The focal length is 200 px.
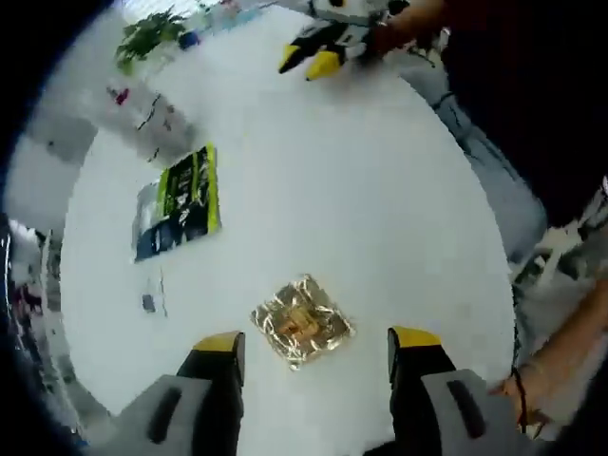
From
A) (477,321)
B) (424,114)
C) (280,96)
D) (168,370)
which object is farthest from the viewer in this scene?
(280,96)

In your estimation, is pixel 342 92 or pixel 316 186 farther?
pixel 342 92

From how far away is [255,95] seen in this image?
21.4cm

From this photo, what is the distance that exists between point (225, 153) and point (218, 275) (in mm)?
132

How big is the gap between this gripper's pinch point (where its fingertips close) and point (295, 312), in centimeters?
2.6

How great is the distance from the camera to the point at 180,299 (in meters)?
0.161

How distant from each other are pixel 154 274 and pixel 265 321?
145 millimetres

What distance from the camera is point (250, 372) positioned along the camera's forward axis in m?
0.139

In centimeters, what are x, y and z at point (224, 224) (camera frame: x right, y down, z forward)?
(-8.1, -1.5, 17.3)

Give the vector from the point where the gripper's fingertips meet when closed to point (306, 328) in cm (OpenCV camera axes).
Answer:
(-0.2, 1.6, 1.9)

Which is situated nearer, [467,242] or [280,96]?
[467,242]

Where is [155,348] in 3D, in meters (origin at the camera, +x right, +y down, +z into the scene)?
(-0.180, 0.122, 0.152)

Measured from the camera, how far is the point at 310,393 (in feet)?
0.425

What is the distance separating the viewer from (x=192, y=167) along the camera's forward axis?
195 millimetres

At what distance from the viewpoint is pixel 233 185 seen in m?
0.181

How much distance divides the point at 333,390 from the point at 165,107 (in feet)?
1.171

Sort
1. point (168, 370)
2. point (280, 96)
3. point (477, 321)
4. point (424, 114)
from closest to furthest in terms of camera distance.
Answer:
1. point (477, 321)
2. point (168, 370)
3. point (424, 114)
4. point (280, 96)

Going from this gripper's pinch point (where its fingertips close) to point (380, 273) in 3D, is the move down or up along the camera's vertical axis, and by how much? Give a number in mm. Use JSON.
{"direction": "up", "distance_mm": 26}

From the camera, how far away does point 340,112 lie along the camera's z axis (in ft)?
0.611

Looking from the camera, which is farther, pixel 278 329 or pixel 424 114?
pixel 424 114

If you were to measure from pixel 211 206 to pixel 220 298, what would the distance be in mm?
88

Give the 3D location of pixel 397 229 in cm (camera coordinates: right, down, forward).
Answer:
(6.8, -0.9, 15.2)

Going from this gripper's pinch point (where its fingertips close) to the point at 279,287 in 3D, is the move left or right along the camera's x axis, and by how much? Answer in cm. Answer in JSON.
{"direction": "left", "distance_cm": 2.3}

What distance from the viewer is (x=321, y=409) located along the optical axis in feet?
0.408

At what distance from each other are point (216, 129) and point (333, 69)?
162 mm

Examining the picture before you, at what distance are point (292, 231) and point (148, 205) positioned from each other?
0.204 m

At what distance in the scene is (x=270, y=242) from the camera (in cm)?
16.3
